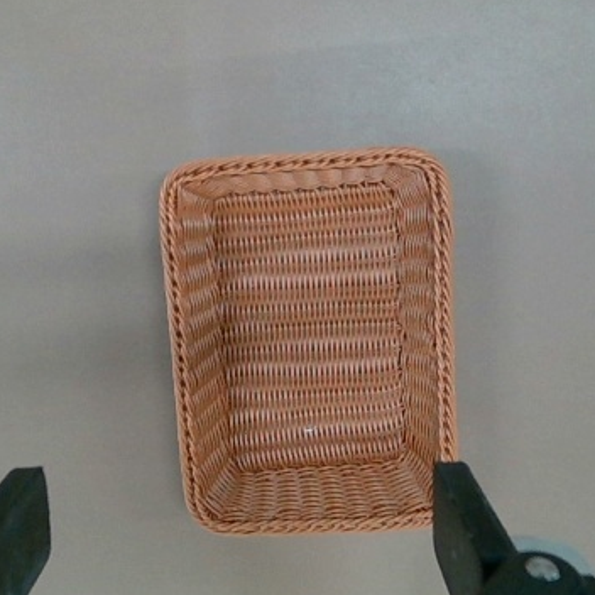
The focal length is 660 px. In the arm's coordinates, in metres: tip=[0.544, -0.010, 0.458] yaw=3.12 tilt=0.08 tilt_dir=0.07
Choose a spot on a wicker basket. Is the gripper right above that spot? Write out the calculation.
Wicker basket: pixel (308, 259)
Going straight down, the gripper lands at: (308, 243)
Gap right in the picture ~ -0.001 m
Gap up in the picture ~ -0.016 m
Picture right, in the arm's axes = (cos(yaw), sin(yaw)) = (cos(3.12), sin(3.12)) = (-1.000, 0.022)
Picture up, in the arm's axes = (-sin(yaw), cos(yaw)) = (-0.022, -1.000)
Move = gap right * picture right + gap up * picture up = -0.001 * (-1.000, 0.022) + (-0.016) * (-0.022, -1.000) = (0.001, 0.016) m
Target = tip + move = (0.544, -0.010) + (0.001, 0.016) = (0.545, 0.006) m
Length of the move = sqrt(0.001**2 + 0.016**2) = 0.016 m
Lined up (within 0.02 m)? 0.016 < 0.02, so yes
